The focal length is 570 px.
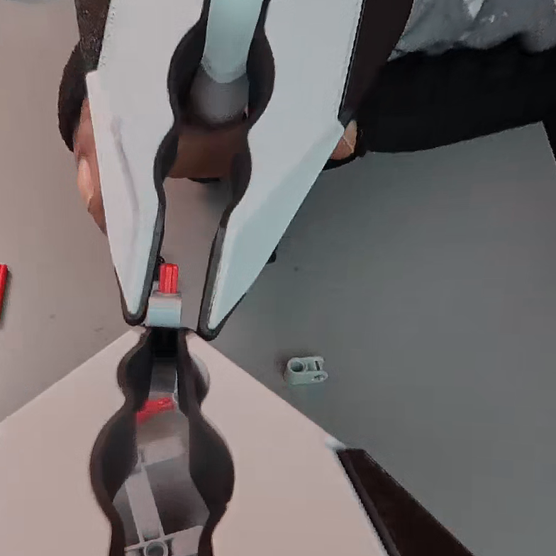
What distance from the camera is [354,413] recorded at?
21.7 centimetres

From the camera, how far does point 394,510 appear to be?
0.084 meters

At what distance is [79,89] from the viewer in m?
0.198

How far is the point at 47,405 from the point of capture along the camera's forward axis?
0.316 feet

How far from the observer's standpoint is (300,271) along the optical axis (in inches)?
10.33

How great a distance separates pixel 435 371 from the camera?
0.234 meters

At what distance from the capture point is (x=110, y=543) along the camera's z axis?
69mm

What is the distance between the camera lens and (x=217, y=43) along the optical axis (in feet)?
0.657

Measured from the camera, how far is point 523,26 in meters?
0.336
